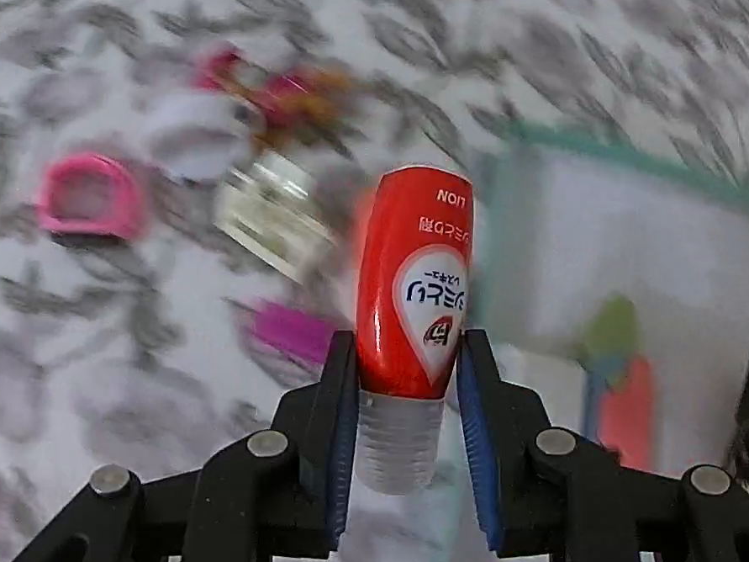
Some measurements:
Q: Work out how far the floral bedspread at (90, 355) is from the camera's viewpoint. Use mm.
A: 212
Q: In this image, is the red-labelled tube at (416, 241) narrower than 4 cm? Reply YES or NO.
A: YES
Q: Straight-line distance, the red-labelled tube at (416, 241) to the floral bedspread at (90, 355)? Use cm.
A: 19.6
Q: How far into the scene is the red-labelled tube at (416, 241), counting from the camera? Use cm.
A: 11.0
